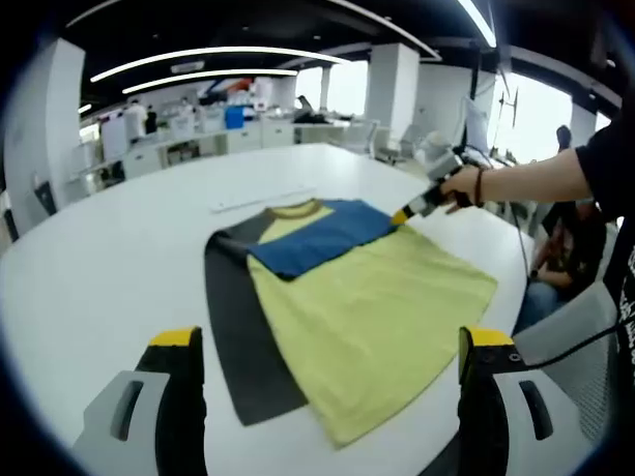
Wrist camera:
deeper of the T-shirt near (363, 304) and the dark grey sleeve near (238, 335) - the T-shirt
pixel (319, 386) distance from lens - 18.3 cm
camera proximity pixel (220, 94) vs pixel (162, 173) - pixel (162, 173)
more remote of pixel (344, 78) and pixel (493, 260) - pixel (344, 78)
far object pixel (180, 80) vs pixel (344, 273) - pixel (180, 80)
straight-line distance the T-shirt near (363, 304) to the dark grey sleeve near (238, 335) - 16.0 cm
